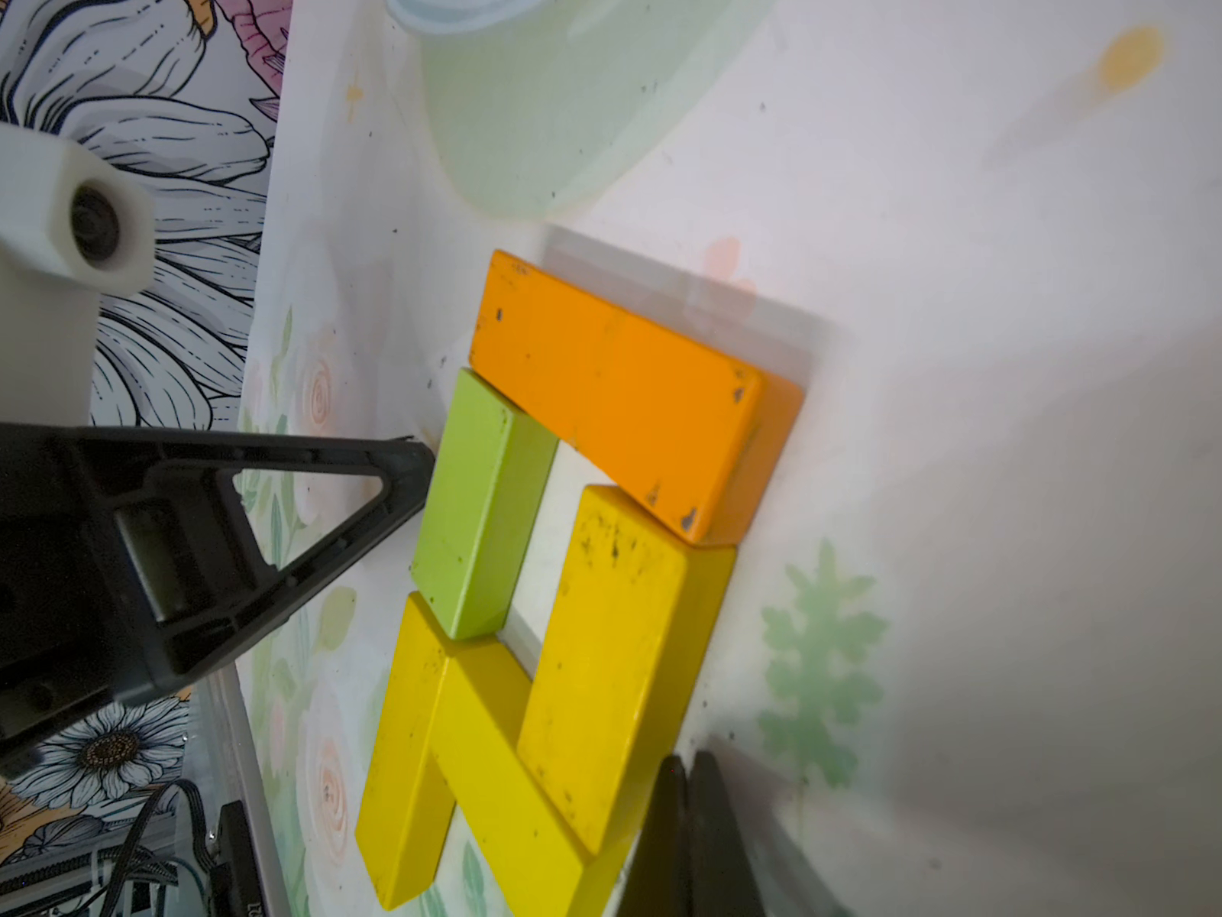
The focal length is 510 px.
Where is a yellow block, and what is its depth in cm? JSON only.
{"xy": [641, 590], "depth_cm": 9.2}
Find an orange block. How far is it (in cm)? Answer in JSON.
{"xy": [671, 415], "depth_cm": 8.8}
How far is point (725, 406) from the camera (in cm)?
8.1
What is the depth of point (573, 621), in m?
0.103
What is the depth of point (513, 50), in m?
0.145
